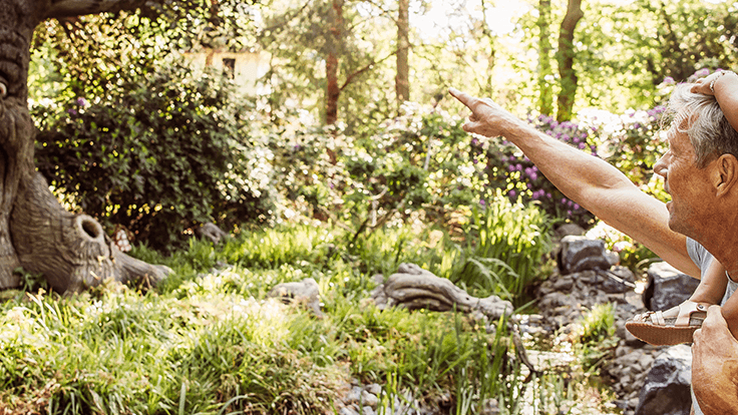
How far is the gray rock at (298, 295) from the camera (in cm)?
527.7
